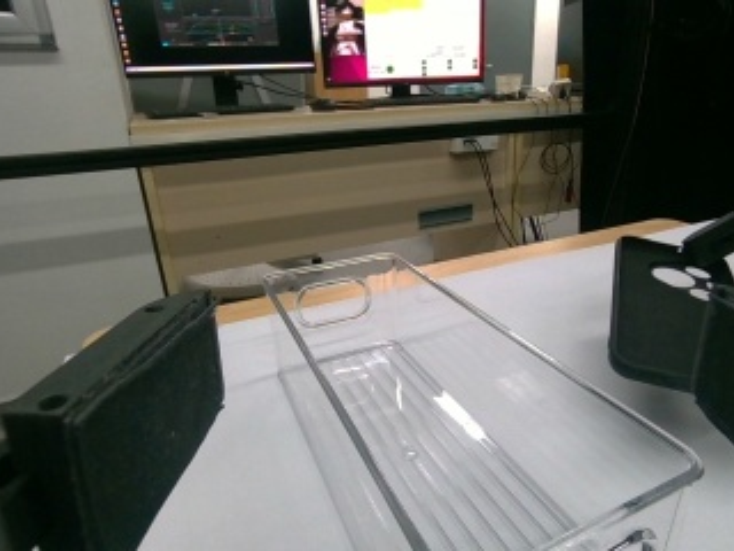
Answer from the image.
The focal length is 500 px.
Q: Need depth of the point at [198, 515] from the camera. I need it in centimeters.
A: 25
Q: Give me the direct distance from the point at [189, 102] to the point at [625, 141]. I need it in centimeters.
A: 161
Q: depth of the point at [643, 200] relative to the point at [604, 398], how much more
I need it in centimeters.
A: 135
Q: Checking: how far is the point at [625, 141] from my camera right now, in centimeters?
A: 145
